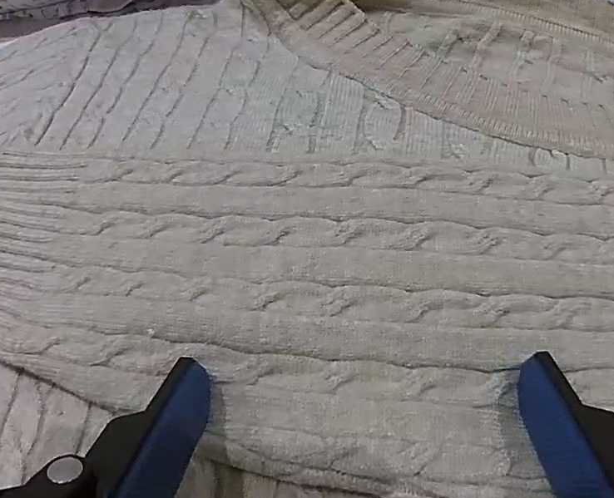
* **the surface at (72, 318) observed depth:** 141 millimetres
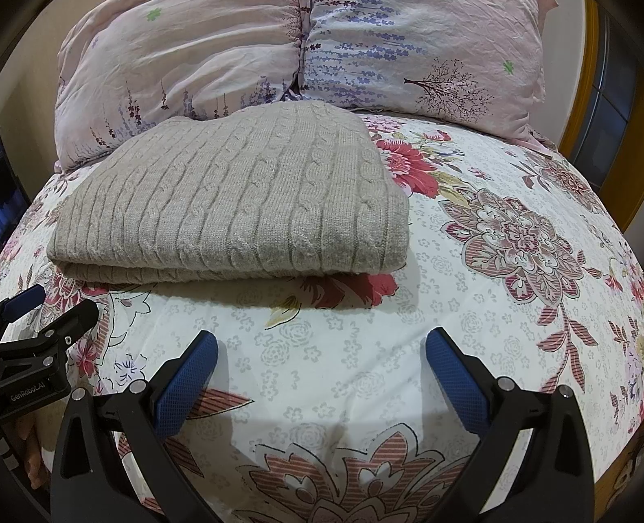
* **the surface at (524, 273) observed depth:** 133 millimetres
